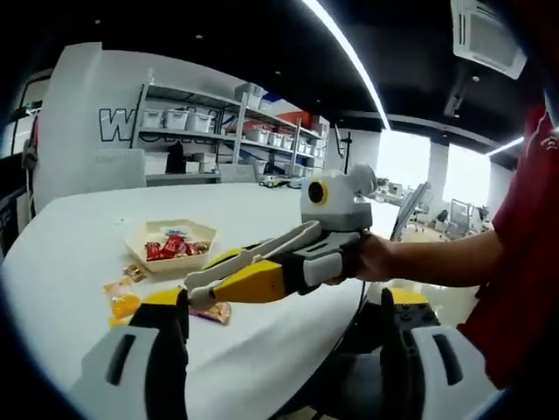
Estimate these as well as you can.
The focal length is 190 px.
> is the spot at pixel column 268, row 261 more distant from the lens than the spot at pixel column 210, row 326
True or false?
false
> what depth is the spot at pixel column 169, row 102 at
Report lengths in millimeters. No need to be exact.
~1997 mm
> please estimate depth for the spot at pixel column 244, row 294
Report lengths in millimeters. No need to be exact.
~113 mm
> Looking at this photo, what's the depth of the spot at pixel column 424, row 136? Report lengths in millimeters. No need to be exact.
~3955 mm
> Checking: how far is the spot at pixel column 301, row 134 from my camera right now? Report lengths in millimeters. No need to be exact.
~4330 mm
